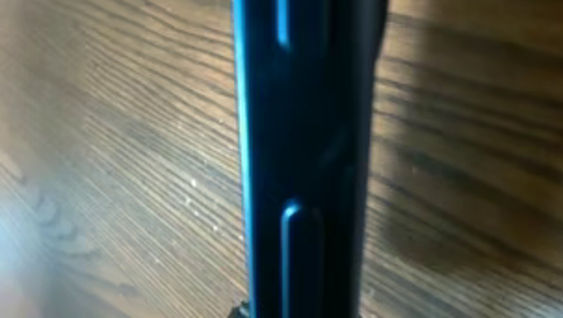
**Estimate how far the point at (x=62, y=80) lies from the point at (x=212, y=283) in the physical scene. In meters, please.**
Just about 0.164 meters.

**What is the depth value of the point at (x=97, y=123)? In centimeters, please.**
Maybe 30.9 centimeters.

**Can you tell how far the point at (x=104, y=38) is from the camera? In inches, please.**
Its depth is about 11.0 inches.

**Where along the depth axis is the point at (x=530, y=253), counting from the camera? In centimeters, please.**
Maybe 12.4 centimeters.

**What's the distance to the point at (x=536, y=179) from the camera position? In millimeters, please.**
119 millimeters from the camera.

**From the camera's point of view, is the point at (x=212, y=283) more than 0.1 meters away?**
Yes

